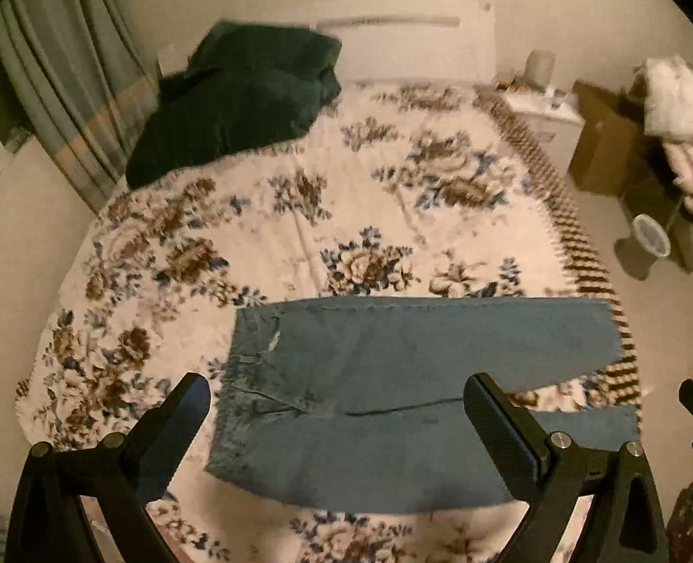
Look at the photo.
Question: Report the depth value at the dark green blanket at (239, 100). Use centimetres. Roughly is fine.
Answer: The camera is 98 centimetres from the dark green blanket at (239, 100).

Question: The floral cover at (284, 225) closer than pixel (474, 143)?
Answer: yes

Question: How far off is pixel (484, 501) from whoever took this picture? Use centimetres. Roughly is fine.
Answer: About 41 centimetres from the camera.

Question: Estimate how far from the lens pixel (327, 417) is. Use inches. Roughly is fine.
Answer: Approximately 21 inches.

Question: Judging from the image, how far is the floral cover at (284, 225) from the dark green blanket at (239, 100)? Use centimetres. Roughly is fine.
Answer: It comes to 62 centimetres.

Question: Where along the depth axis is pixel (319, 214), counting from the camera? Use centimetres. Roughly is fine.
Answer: Roughly 82 centimetres.

